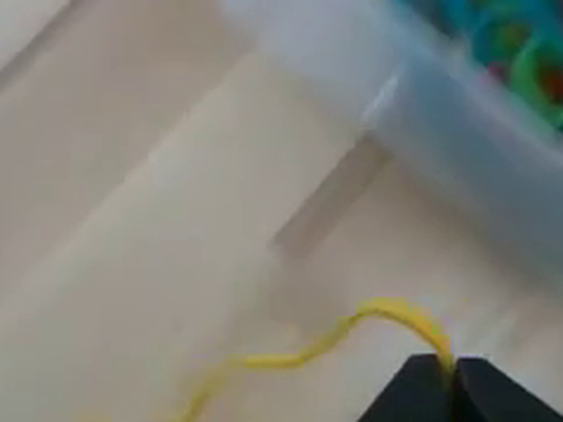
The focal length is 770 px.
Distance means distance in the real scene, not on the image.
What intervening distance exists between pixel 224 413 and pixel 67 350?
0.048 meters

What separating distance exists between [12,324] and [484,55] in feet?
0.487

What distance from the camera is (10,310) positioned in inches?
8.83

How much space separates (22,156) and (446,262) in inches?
5.09

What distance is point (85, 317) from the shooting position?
0.225 meters

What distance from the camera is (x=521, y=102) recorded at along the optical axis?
0.189 metres

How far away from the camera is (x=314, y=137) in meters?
0.239

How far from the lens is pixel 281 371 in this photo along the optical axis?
223 mm

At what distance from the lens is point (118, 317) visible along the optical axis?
0.225m

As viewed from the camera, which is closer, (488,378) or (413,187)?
(488,378)

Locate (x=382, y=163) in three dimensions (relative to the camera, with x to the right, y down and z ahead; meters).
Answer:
(0.032, -0.015, 0.238)

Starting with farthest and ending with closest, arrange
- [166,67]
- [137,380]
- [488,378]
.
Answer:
[166,67], [137,380], [488,378]

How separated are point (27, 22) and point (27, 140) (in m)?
0.037

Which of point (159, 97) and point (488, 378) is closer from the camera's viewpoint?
point (488, 378)

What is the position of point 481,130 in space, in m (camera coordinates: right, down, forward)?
(0.056, -0.022, 0.210)

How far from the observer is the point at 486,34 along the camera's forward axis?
195mm

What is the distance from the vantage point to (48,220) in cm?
23.1

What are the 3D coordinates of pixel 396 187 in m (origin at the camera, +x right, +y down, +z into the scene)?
(0.036, -0.007, 0.237)

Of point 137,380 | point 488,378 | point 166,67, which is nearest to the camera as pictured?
point 488,378

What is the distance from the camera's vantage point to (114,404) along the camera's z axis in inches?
8.64

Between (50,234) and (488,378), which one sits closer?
(488,378)

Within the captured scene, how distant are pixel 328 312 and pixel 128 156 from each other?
0.075 m
